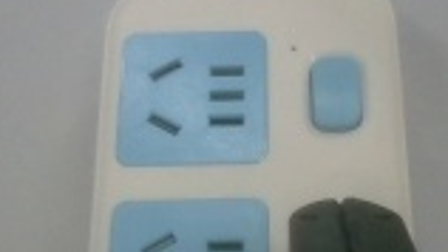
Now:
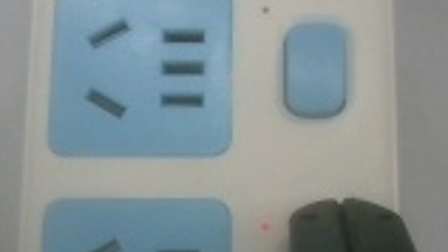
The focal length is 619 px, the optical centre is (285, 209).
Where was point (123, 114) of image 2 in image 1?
[177, 132]
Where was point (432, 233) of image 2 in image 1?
[439, 242]
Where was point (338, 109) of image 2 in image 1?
[356, 124]
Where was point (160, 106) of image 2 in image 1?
[208, 125]
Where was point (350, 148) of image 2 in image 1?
[366, 156]
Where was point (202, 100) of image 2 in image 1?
[243, 120]
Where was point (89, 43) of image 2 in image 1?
[150, 78]
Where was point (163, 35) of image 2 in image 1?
[210, 70]
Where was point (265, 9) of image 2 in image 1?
[293, 49]
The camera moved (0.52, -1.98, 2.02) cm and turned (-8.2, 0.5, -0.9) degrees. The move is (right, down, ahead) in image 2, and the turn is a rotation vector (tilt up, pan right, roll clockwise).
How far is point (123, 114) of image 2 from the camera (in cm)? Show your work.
In image 1: (177, 132)
Lens distortion: small
Corrected for the turn = (177, 132) rotated by (8.2, -0.5, 0.9) degrees = (170, 38)
Shift in y = 38 - 114 = -76 px
Pixels from centre = 38 - 209 = -171 px
Depth = (focal length * move down - pixels from centre * move ahead) / shift = (619 * (-1.98) - (-171) * 2.02) / (-76) = (-1225.62 - (-345.42)) / (-76) = -880.2 / (-76) = 11.6 cm
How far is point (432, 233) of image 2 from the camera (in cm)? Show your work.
In image 1: (439, 242)
Lens distortion: small
Corrected for the turn = (439, 242) rotated by (8.2, -0.5, 0.9) degrees = (434, 156)
Shift in y = 156 - 233 = -77 px
Pixels from centre = 156 - 209 = -53 px
Depth = (focal length * move down - pixels from centre * move ahead) / shift = (619 * (-1.98) - (-53) * 2.02) / (-77) = (-1225.62 - (-107.06)) / (-77) = -1118.56 / (-77) = 14.5 cm
